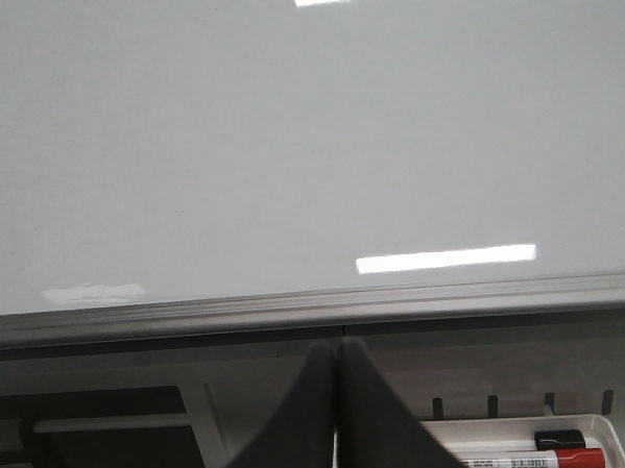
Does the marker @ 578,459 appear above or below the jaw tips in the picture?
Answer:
below
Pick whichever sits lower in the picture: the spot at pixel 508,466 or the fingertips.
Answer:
the spot at pixel 508,466
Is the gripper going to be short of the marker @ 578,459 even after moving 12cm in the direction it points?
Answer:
yes
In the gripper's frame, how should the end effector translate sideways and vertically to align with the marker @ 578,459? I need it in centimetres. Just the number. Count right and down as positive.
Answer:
[16.6, 19.4]
